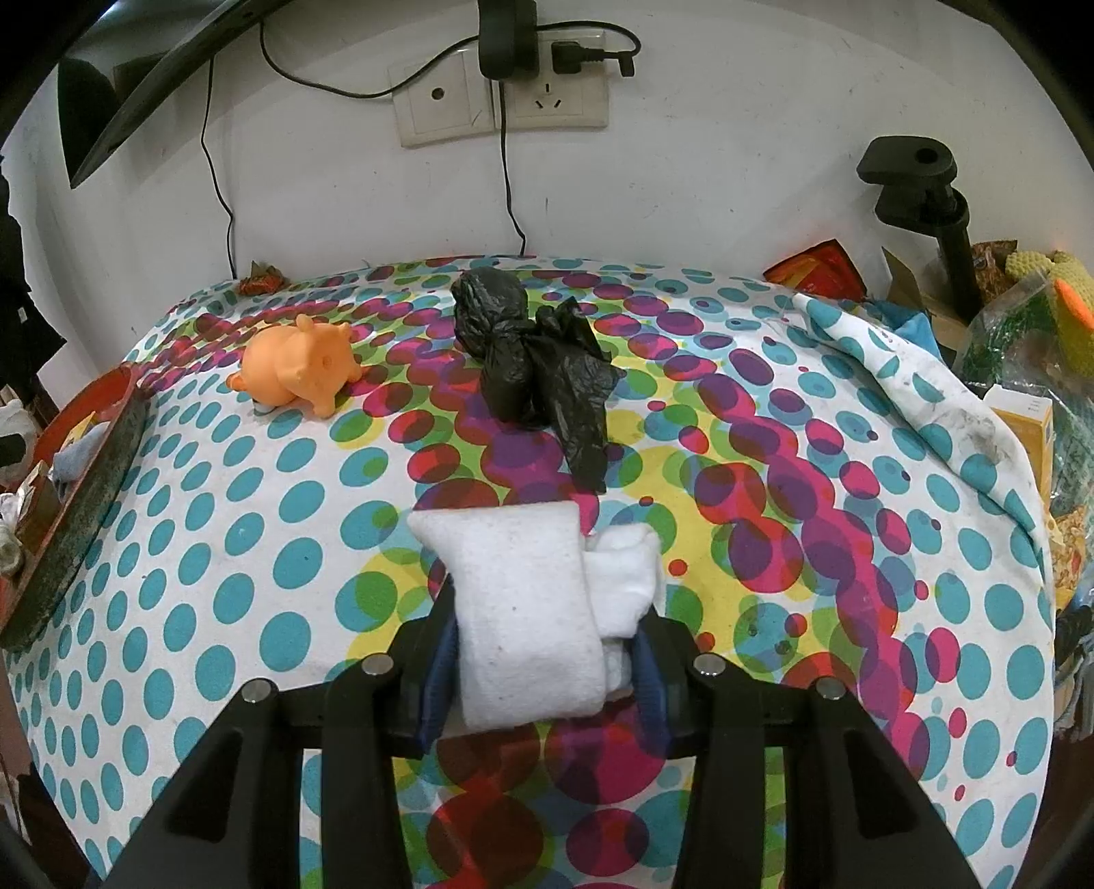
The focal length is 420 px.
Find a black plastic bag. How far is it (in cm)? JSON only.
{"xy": [545, 368], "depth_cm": 16.2}
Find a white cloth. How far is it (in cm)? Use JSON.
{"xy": [548, 603], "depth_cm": 8.5}
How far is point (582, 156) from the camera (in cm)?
25.0
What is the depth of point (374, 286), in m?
0.312
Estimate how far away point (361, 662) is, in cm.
7.1
